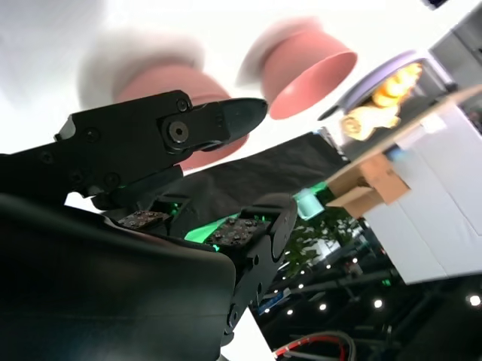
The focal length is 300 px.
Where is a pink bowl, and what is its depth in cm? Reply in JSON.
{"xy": [309, 64], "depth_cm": 28.3}
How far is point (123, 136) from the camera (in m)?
0.082
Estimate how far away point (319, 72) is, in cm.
36.2
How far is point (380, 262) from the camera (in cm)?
478.9
